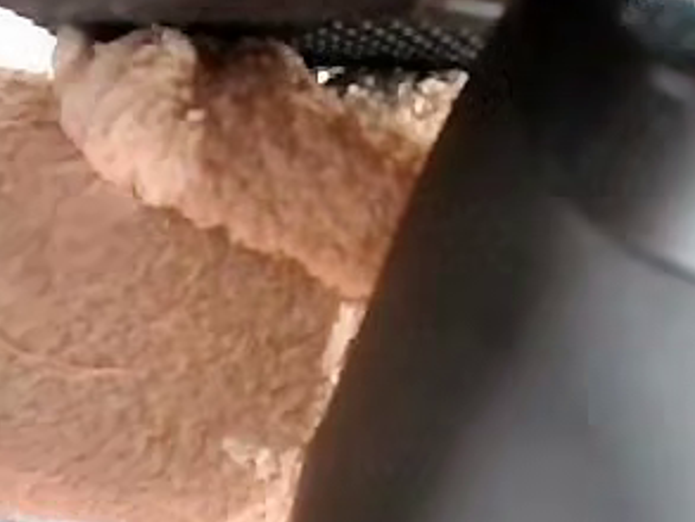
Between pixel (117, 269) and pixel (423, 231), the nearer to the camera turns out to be pixel (423, 231).
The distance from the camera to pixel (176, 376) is 9.2cm.
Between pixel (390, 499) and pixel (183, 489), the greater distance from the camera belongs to pixel (183, 489).
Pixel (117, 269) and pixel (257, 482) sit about 3.3cm from each other.
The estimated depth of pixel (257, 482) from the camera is 9.4cm.
